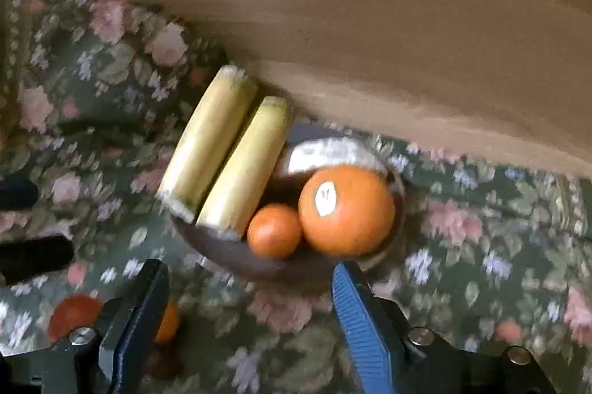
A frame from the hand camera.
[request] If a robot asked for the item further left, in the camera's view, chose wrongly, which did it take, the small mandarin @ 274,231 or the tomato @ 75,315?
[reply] the small mandarin
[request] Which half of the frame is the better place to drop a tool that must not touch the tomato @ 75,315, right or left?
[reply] right
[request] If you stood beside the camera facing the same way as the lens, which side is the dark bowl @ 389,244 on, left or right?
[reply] right
